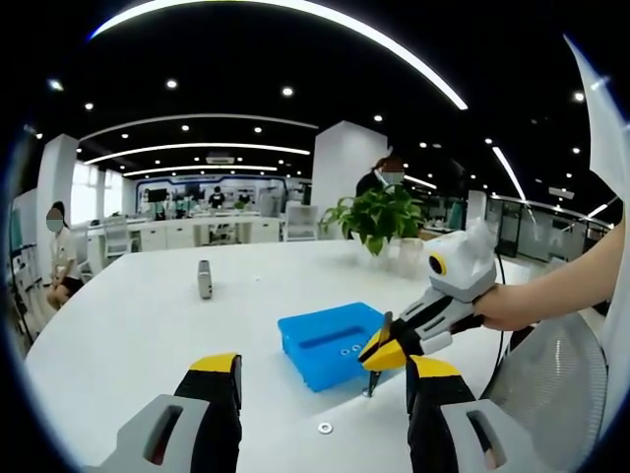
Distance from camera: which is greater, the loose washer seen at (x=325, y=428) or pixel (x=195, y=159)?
pixel (x=195, y=159)
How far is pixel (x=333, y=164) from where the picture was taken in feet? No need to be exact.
11
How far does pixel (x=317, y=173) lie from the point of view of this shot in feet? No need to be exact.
12
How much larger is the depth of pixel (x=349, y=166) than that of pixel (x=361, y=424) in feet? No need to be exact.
9
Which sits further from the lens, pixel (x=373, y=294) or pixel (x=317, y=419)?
pixel (x=373, y=294)
